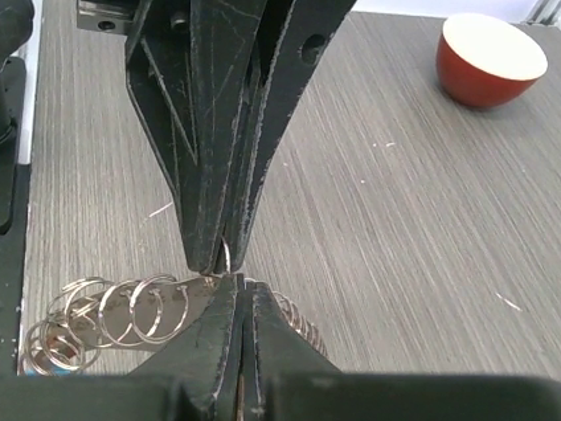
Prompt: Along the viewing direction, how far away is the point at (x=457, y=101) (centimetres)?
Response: 59.6 centimetres

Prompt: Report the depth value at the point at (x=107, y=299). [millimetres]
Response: 166 millimetres

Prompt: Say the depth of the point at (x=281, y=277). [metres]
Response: 0.394 metres

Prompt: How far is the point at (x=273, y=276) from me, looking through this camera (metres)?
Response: 0.393 metres

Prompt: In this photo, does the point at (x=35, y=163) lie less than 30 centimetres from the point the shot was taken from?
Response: nope

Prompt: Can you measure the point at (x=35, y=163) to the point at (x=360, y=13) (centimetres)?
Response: 45.3 centimetres

